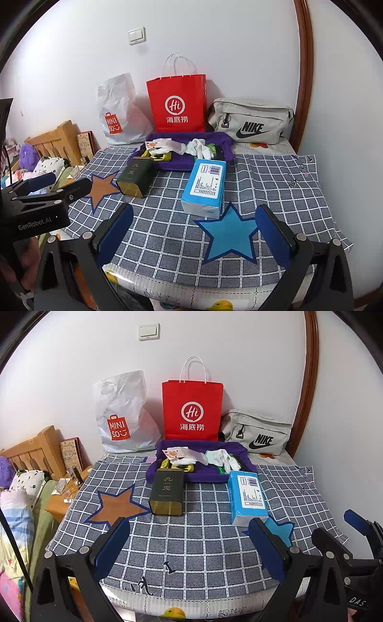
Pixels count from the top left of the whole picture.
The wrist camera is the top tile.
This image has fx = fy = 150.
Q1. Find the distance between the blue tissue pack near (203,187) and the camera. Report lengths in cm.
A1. approx. 35 cm

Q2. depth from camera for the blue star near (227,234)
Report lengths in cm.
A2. approx. 30 cm

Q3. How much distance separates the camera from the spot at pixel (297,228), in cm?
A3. approx. 27 cm

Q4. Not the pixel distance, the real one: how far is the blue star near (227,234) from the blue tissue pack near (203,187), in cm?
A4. approx. 13 cm

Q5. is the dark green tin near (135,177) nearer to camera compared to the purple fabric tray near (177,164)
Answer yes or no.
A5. yes

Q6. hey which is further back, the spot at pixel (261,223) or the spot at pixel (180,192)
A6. the spot at pixel (180,192)

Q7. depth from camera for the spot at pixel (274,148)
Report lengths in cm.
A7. approx. 56 cm

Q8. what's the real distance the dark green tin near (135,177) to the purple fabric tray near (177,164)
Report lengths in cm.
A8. approx. 14 cm

